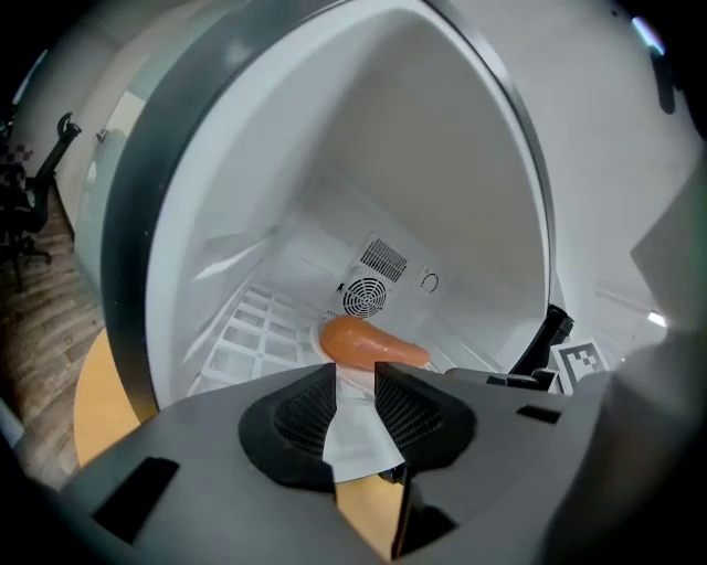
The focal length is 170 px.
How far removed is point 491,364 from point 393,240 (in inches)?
10.81

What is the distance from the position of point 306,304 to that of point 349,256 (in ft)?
0.344

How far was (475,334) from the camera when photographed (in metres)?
0.264

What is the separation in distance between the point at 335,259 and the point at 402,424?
8.84 inches

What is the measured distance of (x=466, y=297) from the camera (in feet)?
1.015

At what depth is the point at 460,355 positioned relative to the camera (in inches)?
10.65

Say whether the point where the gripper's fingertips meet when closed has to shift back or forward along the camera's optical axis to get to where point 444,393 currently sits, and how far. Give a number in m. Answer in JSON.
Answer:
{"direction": "back", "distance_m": 0.049}

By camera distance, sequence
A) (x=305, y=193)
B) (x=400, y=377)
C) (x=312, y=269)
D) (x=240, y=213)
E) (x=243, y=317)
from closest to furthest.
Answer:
(x=240, y=213) < (x=400, y=377) < (x=243, y=317) < (x=305, y=193) < (x=312, y=269)

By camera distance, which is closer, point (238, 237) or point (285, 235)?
point (238, 237)

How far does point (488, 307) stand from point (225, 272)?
37.1cm

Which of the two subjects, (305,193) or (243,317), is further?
(305,193)

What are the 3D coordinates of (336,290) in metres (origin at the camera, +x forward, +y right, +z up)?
(0.278, -0.031, -0.016)

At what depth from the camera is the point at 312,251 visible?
0.243 m

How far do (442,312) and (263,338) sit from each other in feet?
1.132

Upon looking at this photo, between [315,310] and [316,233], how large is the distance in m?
0.123

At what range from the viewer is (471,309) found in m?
0.292

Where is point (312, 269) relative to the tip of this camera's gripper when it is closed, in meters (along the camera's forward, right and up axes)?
(0.144, -0.075, 0.071)

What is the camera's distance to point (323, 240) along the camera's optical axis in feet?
0.796

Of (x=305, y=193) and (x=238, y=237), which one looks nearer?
(x=238, y=237)

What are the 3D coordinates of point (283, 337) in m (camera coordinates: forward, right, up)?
(0.156, -0.072, -0.057)

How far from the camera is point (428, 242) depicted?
28.9 centimetres

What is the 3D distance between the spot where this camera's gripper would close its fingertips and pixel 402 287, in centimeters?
23.1

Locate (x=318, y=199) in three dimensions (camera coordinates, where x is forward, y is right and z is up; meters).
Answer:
(0.219, -0.051, 0.116)

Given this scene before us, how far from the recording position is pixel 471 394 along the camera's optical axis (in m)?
0.056

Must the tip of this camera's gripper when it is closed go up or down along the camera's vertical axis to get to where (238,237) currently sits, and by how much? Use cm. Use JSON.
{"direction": "up", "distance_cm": 7.3}

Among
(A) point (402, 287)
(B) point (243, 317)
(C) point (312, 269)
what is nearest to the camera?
(B) point (243, 317)

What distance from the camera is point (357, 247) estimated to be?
0.264 meters
